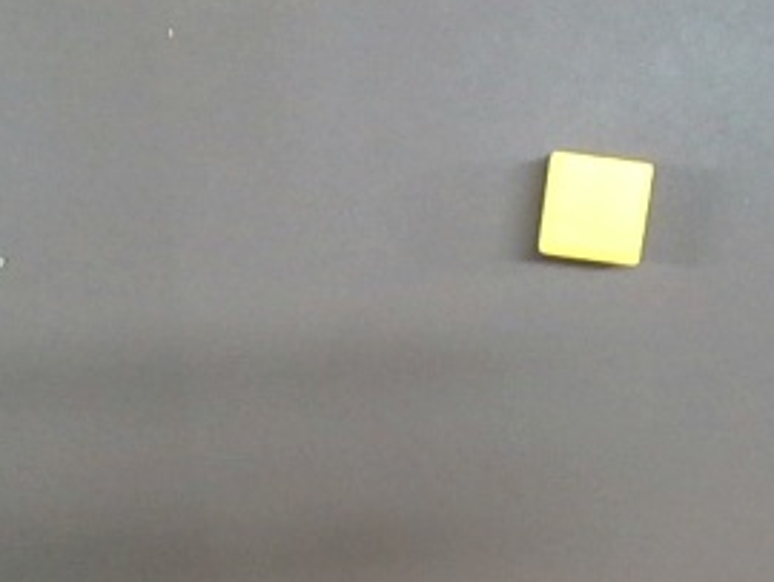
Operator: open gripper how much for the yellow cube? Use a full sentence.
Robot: The real-world width of the yellow cube is close to 4.9 cm.
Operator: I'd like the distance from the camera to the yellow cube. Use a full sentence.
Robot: From the lens, the yellow cube is about 54.6 cm away.
